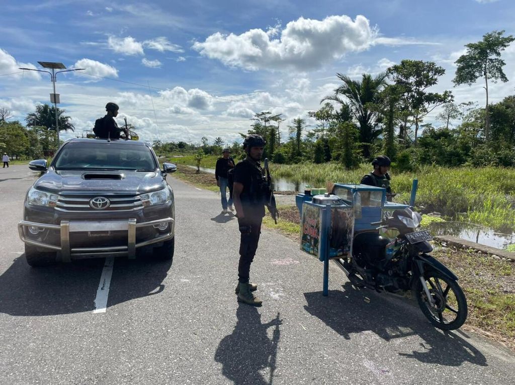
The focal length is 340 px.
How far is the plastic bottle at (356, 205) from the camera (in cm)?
380.1
